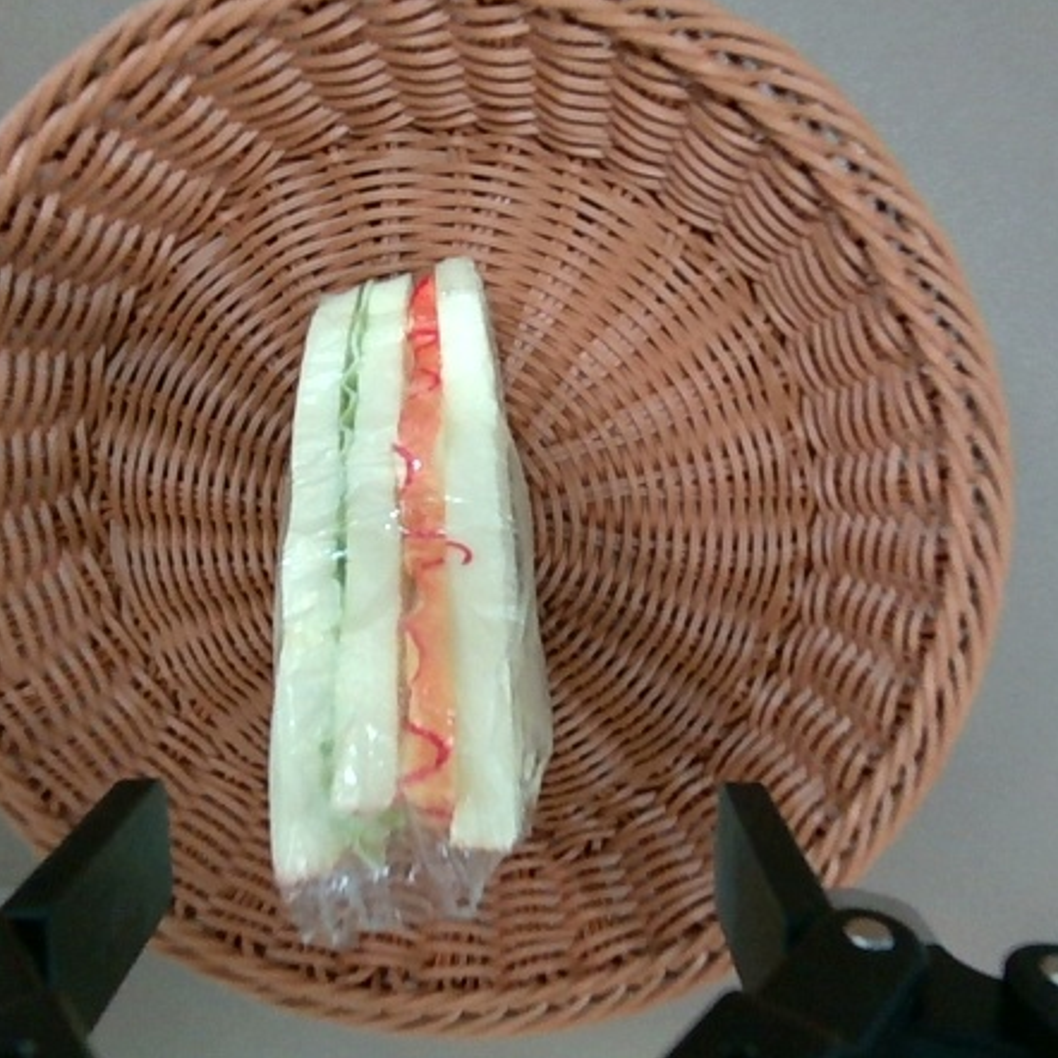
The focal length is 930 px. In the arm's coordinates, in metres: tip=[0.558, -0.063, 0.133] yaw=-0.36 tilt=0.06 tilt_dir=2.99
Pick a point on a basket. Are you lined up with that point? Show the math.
Basket: at (779, 391)
Going straight down, the gripper lands at: (459, 757)
Error right in the image ≈ 0.082 m
Error up in the image ≈ 0.062 m
Image right, in the arm's axes = (cos(yaw), sin(yaw)) = (cos(-0.36), sin(-0.36)) = (0.936, -0.352)
Image up, in the arm's axes = (-sin(yaw), cos(yaw)) = (0.352, 0.936)
Move = error right × image right + error up × image up = 0.082 × (0.936, -0.352) + 0.062 × (0.352, 0.936) = (0.099, 0.029) m
Target = tip + move = (0.558, -0.063) + (0.099, 0.029) = (0.657, -0.034) m
Length of the move = √(0.099² + 0.029²) = 0.103 m
Lined up (within 0.02 m)? 0.103 ≥ 0.02, so no
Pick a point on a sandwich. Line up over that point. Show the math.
Sandwich: at (396, 609)
Going straight down, the gripper lands at: (459, 757)
Error right in the image ≈ -0.015 m
Error up in the image ≈ 0.024 m
Image right, in the arm's axes = (cos(yaw), sin(yaw)) = (cos(-0.36), sin(-0.36)) = (0.936, -0.352)
Image up, in the arm's axes = (-sin(yaw), cos(yaw)) = (0.352, 0.936)
Move = error right × image right + error up × image up = -0.015 × (0.936, -0.352) + 0.024 × (0.352, 0.936) = (-0.006, 0.028) m
Target = tip + move = (0.558, -0.063) + (-0.006, 0.028) = (0.552, -0.035) m
Length of the move = √((-0.006)² + 0.028²) = 0.029 m
Lined up before moving (within 0.02 m)? 0.029 ≥ 0.02, so no
